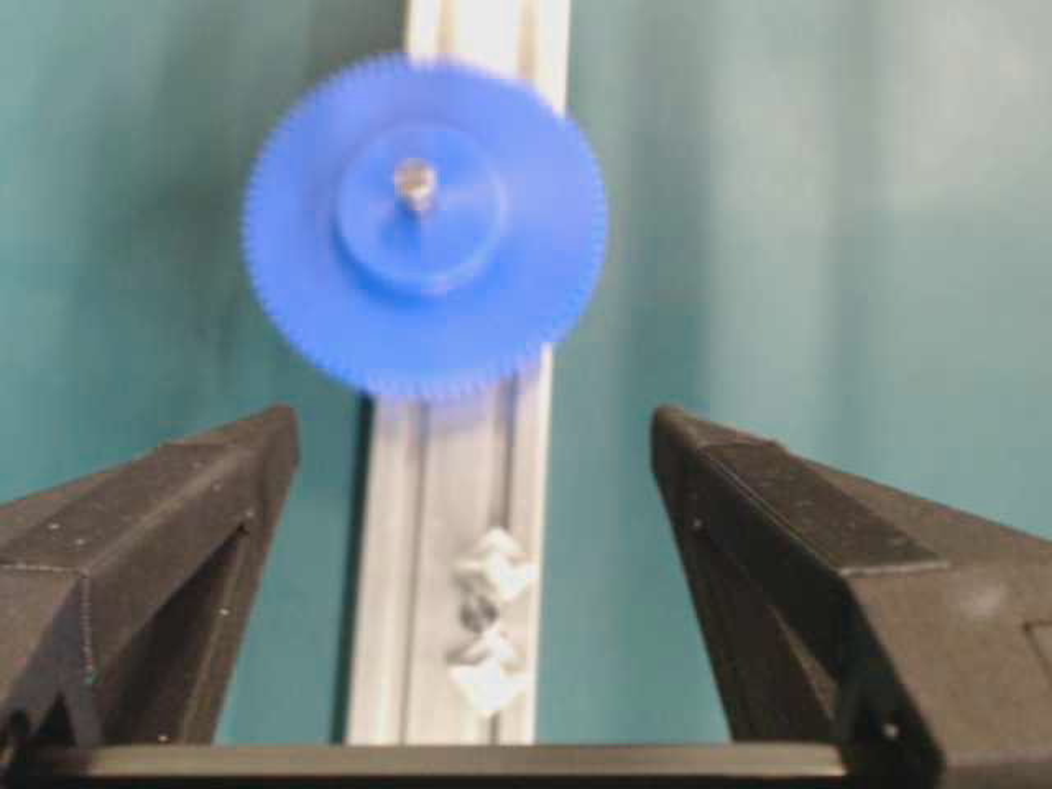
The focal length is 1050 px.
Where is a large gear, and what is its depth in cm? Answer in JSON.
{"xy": [424, 206], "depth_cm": 33.5}
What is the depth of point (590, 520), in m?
0.378
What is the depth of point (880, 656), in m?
0.091
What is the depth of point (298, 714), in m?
0.365
